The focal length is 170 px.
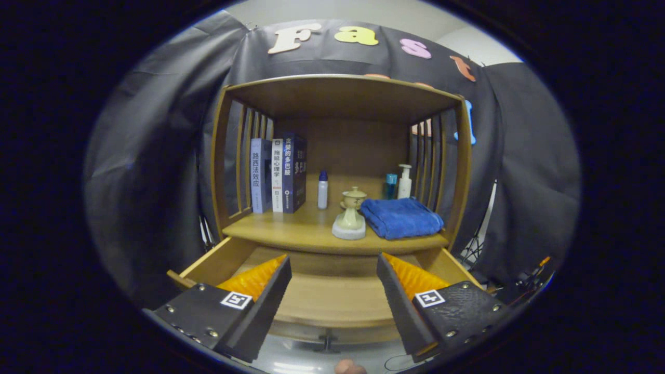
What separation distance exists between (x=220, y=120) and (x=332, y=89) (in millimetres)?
258

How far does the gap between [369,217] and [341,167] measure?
0.941 ft

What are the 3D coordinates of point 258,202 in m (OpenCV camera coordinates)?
(-0.228, 0.029, 0.466)

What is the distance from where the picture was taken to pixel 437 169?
416 mm

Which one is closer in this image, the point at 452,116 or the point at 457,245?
the point at 452,116

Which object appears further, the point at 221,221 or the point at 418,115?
the point at 418,115

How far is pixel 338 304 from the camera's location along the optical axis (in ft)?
0.891

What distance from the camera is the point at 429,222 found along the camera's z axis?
0.340 m

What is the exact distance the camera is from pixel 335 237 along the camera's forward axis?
347 mm

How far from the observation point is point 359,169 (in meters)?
0.622

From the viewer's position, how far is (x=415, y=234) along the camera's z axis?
336 millimetres

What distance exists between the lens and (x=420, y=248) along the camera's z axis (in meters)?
0.307

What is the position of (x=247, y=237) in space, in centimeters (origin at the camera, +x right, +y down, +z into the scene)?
(-18.9, 10.6, 31.8)

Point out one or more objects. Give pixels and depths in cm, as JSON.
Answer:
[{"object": "small bottle", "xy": [322, 189], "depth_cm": 54.1}, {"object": "small ceramic pot", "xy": [354, 199], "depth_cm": 52.4}, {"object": "folded blue towel", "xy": [399, 217], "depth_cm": 34.5}, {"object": "pump bottle", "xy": [405, 182], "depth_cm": 53.7}, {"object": "drawer side walls", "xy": [208, 262], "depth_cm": 23.3}, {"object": "countertop", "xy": [290, 231], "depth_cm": 36.1}]

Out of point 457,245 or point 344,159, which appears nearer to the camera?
point 344,159

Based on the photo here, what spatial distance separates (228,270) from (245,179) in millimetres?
288

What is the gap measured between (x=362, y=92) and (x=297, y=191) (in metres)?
0.376

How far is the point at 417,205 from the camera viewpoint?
421 mm
